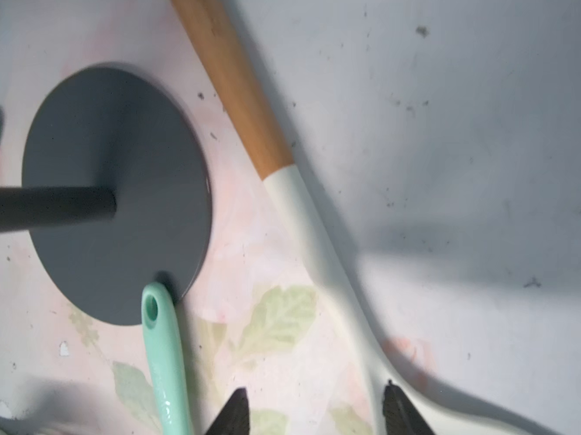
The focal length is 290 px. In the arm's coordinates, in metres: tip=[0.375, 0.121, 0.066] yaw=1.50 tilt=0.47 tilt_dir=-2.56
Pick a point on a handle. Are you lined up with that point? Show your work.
Handle: at (161, 335)
Where the gripper would land: (340, 336)
Error right in the image: about -0.097 m
Error up in the image: about -0.009 m
Image right, in the arm's axes = (cos(yaw), sin(yaw)) = (cos(1.50), sin(1.50)) = (0.071, 0.997)
Image up, in the arm's axes = (-sin(yaw), cos(yaw)) = (-0.997, 0.071)
Move = error right * image right + error up * image up = -0.097 * (0.071, 0.997) + (-0.009) * (-0.997, 0.071) = (0.002, -0.097) m
Goal = tip + move = (0.375, 0.121) + (0.002, -0.097) = (0.377, 0.024) m
Distance to move = sqrt(0.002^2 + (-0.097)^2) = 0.097 m
Lined up (within 0.02 m)? 0.097 >= 0.02, so no
